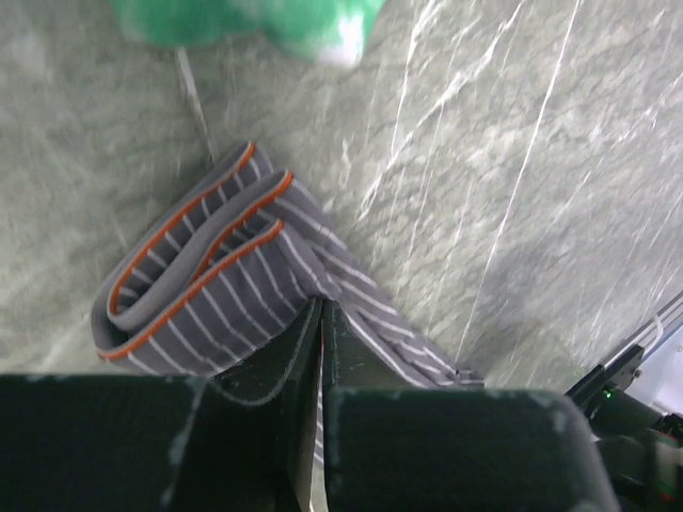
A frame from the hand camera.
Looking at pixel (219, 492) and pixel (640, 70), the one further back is pixel (640, 70).
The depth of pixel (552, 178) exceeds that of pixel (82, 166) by 5.7 inches.
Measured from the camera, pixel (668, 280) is 19.9 inches away.
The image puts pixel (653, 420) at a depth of 17.4 inches.
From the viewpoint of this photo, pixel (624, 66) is 10.4 inches away.
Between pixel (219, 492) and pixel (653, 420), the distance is 21.8 inches.
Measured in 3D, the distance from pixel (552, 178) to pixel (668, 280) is 14.4 inches.
